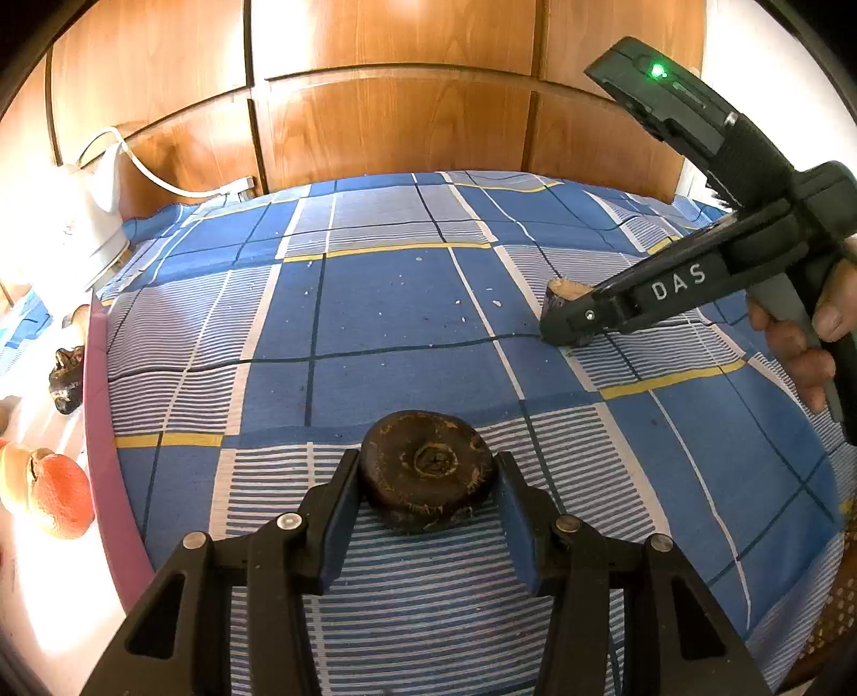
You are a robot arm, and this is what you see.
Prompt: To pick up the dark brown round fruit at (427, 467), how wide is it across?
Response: roughly 4.2 centimetres

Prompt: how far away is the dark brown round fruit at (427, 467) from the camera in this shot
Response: roughly 10.1 centimetres

